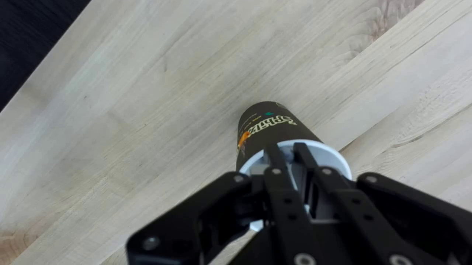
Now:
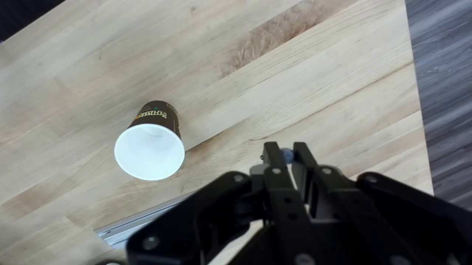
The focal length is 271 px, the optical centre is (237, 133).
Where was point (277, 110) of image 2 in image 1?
[438, 93]
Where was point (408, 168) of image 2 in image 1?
out of view
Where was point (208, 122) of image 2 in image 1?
[330, 133]
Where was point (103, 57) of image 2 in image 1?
[171, 67]
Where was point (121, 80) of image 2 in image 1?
[199, 96]
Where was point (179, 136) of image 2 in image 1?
hidden
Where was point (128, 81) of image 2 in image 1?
[209, 95]
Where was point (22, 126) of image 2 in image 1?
[81, 187]
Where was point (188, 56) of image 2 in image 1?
[297, 35]
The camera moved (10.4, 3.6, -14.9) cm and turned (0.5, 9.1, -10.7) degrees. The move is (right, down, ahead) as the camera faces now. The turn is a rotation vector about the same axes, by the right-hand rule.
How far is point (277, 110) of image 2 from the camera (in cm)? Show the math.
In image 1: (438, 93)
Lens distortion: small
Without the rotation = (438, 93) rotated by (-0.5, -9.1, 10.7) degrees = (381, 130)
Shift in x = 381 - 277 = 104 px
Pixels from centre = 381 - 237 = 144 px
Depth = (focal length * move right - pixels from centre * move ahead) / shift = (271 * 10.4 - 144 * (-14.9)) / 104 = (2818.4 - (-2145.6)) / 104 = 4964 / 104 = 47.7 cm
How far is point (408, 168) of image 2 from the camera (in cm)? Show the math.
In image 1: out of view, so can't triangulate
Depth ≈ 60.4 cm
